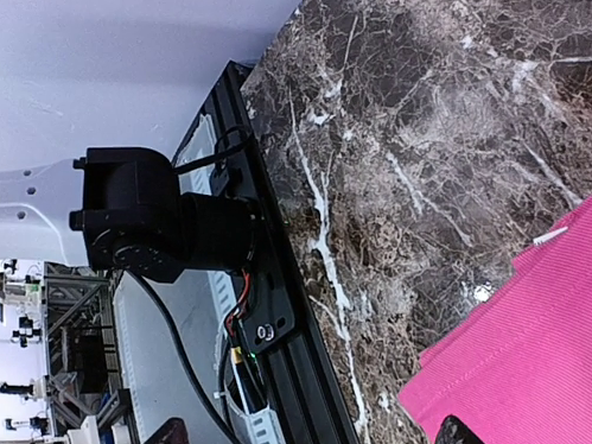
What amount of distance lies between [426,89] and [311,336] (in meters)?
0.184

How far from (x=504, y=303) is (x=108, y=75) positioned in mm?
446

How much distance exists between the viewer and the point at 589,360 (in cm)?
12.4

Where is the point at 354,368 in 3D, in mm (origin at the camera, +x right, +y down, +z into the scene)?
(37, 94, 247)

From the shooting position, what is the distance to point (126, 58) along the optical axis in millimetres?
402

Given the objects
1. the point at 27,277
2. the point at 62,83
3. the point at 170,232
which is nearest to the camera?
the point at 170,232

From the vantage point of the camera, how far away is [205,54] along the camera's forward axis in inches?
16.92

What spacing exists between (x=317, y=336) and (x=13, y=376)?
11.080ft

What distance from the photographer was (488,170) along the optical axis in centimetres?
19.2

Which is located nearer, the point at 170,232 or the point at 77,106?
the point at 170,232

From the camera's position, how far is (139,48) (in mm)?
395

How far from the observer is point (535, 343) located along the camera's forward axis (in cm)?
14.4

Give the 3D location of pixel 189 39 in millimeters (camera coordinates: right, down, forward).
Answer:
(-118, -200, 407)

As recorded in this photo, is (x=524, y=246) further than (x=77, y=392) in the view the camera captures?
No

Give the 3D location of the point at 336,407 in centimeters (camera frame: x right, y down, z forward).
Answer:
(2.7, 12.6, 25.5)

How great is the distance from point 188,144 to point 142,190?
0.254m

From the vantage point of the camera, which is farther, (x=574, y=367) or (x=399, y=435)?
(x=399, y=435)

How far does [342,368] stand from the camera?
25.6cm

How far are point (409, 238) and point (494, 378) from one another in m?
0.095

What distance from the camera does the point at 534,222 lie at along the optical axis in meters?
0.169

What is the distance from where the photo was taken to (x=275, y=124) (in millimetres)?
352

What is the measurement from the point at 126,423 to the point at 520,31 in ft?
2.574

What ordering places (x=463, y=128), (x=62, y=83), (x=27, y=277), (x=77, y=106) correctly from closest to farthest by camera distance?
(x=463, y=128) < (x=62, y=83) < (x=77, y=106) < (x=27, y=277)
